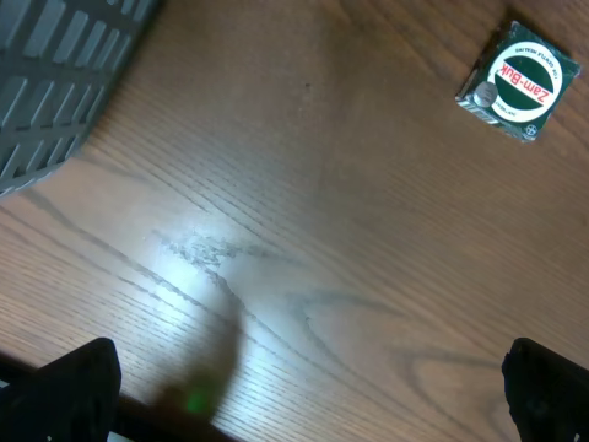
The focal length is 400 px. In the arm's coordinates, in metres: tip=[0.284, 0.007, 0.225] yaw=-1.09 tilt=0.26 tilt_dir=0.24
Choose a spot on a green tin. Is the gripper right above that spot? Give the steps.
Green tin: at (520, 84)
Going straight down, the gripper lands at: (289, 204)
Error right in the picture: about 0.168 m
Error up in the picture: about 0.093 m
Picture right, in the arm's axes = (cos(yaw), sin(yaw)) = (cos(-1.09), sin(-1.09)) = (0.462, -0.887)
Picture up, in the arm's axes = (-sin(yaw), cos(yaw)) = (0.887, 0.462)
Move = error right * picture right + error up * picture up = 0.168 * (0.462, -0.887) + 0.093 * (0.887, 0.462) = (0.160, -0.106) m
New position = tip + move = (0.284, 0.007) + (0.160, -0.106) = (0.444, -0.099) m
Length of the move = sqrt(0.160^2 + (-0.106)^2) = 0.192 m
Lined up (within 0.02 m)? 0.192 >= 0.02, so no
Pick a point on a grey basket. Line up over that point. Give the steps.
Grey basket: at (11, 100)
Going straight down, the gripper lands at: (289, 204)
Error right in the picture: about -0.120 m
Error up in the picture: about 0.068 m
Picture right, in the arm's axes = (cos(yaw), sin(yaw)) = (cos(-1.09), sin(-1.09)) = (0.462, -0.887)
Picture up, in the arm's axes = (-sin(yaw), cos(yaw)) = (0.887, 0.462)
Move = error right * picture right + error up * picture up = -0.120 * (0.462, -0.887) + 0.068 * (0.887, 0.462) = (0.005, 0.138) m
New position = tip + move = (0.284, 0.007) + (0.005, 0.138) = (0.289, 0.145) m
Length of the move = sqrt(0.005^2 + 0.138^2) = 0.138 m
Lined up already (within 0.02 m)? 0.138 >= 0.02, so no
